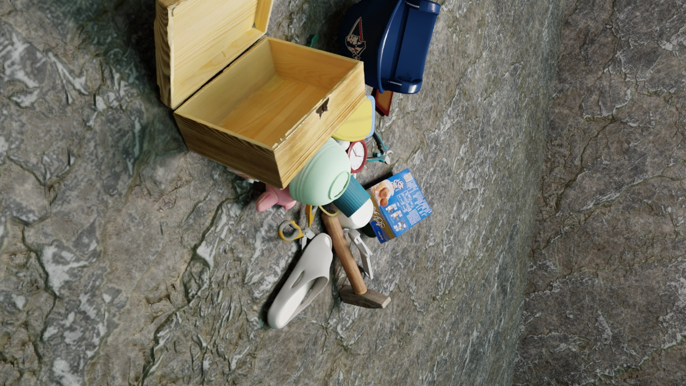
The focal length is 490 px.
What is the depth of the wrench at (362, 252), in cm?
136.1
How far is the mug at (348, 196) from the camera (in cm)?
121.1
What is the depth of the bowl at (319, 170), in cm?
100.7
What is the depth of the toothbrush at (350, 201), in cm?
133.9
